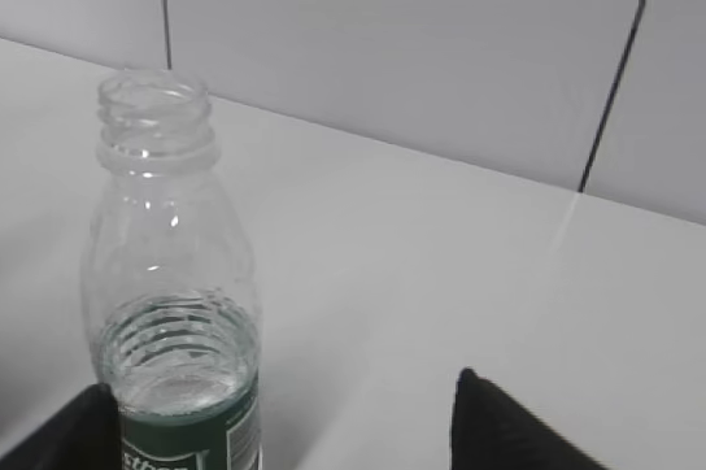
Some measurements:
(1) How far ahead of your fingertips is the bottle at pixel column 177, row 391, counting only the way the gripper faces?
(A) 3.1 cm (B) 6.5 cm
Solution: B
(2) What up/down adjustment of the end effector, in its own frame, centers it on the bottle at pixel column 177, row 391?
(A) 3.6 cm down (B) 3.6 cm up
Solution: A
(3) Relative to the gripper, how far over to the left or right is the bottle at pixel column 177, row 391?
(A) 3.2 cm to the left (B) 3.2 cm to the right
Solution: A
